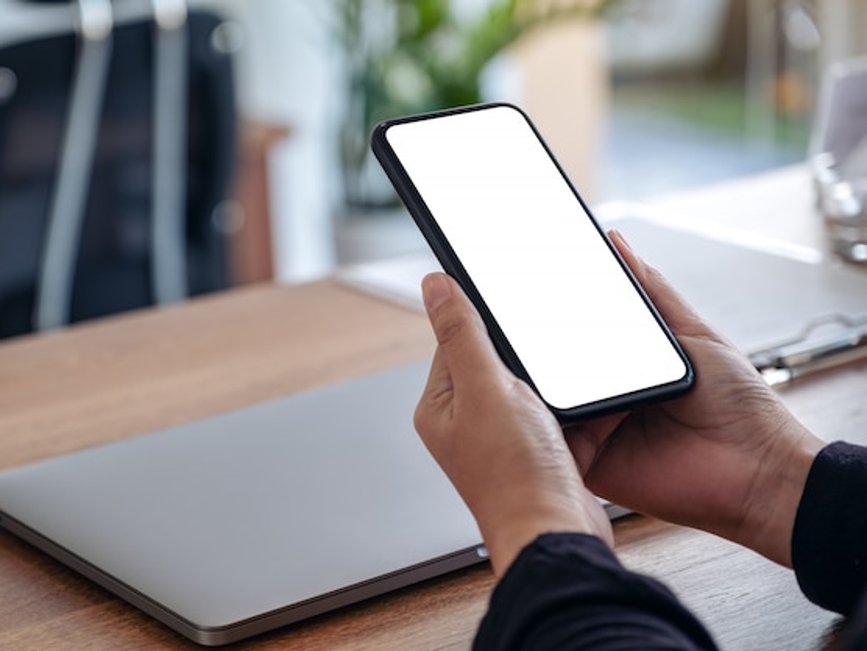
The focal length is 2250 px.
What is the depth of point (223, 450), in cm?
103.4
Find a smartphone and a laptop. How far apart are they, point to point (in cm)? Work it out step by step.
Smartphone: pixel (530, 259), depth ≈ 94.7 cm
Laptop: pixel (253, 508), depth ≈ 96.3 cm
Offset in the image plane ≈ 15.8 cm
Depth offset = 96.3 - 94.7 = 1.6 cm
Distance = sqrt(offset in the image plane^2 + depth offset^2) = sqrt(15.8^2 + 1.6^2) = 15.9 cm
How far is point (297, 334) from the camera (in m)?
1.27
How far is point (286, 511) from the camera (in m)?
0.96
